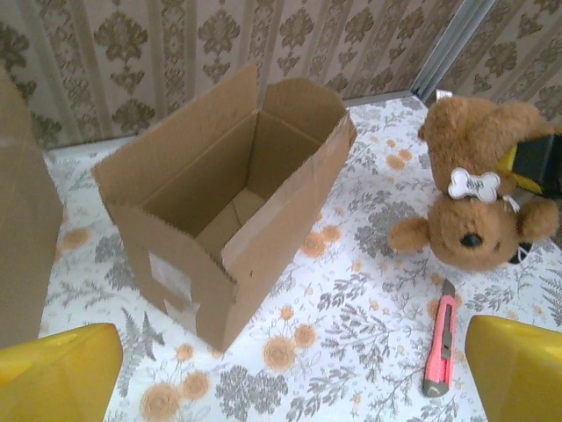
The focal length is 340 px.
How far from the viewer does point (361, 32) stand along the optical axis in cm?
66.5

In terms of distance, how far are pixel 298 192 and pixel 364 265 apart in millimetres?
278

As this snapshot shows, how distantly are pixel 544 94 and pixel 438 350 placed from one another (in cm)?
56.1

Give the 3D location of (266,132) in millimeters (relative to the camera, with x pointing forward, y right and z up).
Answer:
(458, -23, 106)

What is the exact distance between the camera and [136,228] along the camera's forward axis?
277 mm

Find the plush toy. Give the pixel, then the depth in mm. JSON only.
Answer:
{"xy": [472, 224], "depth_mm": 401}

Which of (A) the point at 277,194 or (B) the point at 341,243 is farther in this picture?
(B) the point at 341,243

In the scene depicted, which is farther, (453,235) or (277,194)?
(453,235)

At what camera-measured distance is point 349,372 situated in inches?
17.43

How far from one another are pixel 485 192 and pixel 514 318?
280 millimetres

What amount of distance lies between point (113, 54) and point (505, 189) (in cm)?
54.6

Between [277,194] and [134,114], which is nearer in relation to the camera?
[277,194]

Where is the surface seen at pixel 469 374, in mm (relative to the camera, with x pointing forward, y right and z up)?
(479, 262, -230)

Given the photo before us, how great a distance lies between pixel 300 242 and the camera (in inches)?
18.82

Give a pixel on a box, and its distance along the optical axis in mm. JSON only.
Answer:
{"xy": [219, 202], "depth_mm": 502}

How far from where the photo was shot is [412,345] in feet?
1.588

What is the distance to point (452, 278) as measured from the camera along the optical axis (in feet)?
1.860

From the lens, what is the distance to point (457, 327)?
0.518m

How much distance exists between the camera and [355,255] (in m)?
0.548
